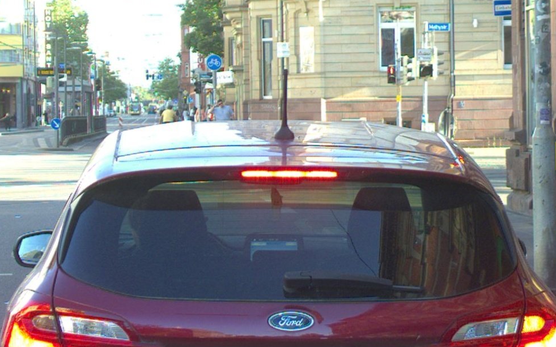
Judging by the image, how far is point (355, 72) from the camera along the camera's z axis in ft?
208

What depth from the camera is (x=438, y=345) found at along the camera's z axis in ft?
16.1

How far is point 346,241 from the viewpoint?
4895 mm

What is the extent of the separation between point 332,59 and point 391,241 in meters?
58.8

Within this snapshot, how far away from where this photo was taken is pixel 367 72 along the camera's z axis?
6342 cm

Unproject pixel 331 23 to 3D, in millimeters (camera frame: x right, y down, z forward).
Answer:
(1743, -4897, 63643)

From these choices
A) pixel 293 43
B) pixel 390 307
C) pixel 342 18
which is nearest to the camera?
pixel 390 307

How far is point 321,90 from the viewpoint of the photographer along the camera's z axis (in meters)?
64.0

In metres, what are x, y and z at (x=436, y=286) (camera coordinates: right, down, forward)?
(0.40, 0.28, 4.86)

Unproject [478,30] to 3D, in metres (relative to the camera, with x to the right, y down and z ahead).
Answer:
(6.51, -4.63, 62.96)

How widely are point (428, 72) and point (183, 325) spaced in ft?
189

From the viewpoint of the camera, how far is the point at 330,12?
63639mm

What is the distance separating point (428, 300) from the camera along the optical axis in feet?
16.3

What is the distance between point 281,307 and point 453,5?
58.8m

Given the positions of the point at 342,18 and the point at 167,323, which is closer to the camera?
the point at 167,323

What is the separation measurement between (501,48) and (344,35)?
5.11m

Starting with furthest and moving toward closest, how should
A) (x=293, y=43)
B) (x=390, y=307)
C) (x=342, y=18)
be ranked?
(x=293, y=43)
(x=342, y=18)
(x=390, y=307)

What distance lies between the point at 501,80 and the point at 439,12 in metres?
2.97

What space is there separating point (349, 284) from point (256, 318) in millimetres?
250

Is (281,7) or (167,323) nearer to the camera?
(167,323)

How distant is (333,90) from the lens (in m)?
63.6

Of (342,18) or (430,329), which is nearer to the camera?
(430,329)

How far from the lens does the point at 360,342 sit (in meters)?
4.82
